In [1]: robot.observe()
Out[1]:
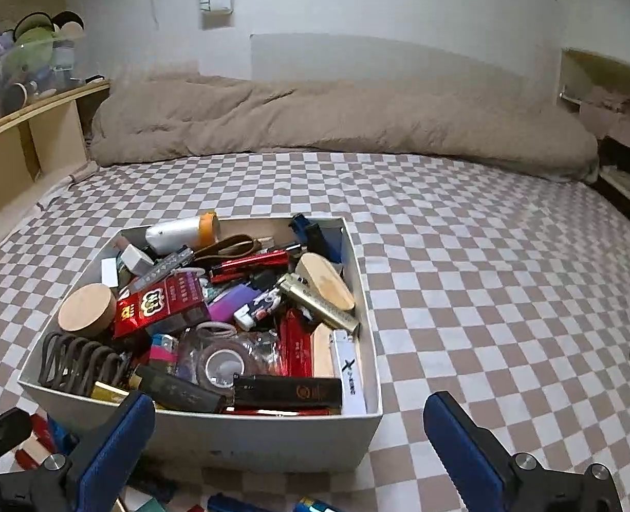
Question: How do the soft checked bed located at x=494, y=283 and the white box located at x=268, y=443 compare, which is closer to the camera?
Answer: The white box.

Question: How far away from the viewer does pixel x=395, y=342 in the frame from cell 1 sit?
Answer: 14.2 inches.

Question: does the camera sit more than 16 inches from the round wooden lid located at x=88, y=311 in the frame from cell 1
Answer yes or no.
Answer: No.

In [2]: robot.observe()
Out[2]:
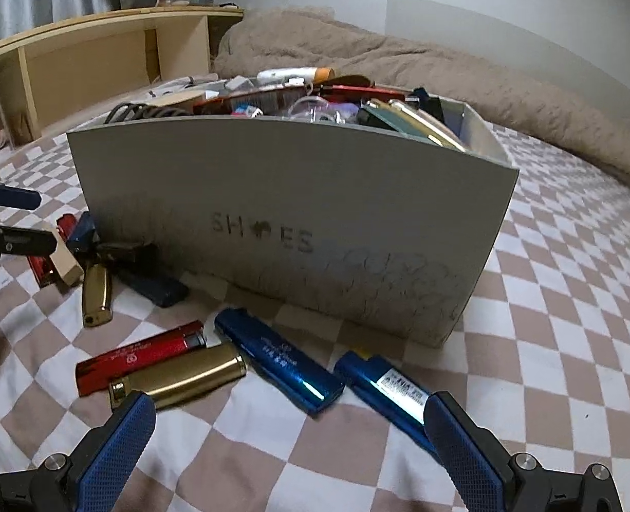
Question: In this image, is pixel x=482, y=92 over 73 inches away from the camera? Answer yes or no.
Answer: No.

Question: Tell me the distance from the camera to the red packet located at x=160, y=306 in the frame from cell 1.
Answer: 9.7 inches.

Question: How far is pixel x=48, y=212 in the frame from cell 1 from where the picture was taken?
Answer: 24.4 inches.

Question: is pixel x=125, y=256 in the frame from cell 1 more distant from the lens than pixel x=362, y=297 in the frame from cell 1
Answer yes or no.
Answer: Yes.

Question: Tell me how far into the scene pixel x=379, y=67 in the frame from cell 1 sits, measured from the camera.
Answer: 41.8 inches.

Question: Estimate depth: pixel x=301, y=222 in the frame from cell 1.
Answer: 14.7 inches.

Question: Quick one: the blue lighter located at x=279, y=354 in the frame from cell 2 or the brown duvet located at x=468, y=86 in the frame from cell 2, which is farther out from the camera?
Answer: The brown duvet.

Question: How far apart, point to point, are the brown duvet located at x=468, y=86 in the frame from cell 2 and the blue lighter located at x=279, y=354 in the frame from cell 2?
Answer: 38.0 inches.

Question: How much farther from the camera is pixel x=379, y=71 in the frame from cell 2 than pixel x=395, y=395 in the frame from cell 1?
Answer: 21.7 inches.

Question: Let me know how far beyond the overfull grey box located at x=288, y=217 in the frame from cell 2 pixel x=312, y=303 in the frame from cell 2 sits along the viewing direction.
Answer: 1.1 inches.

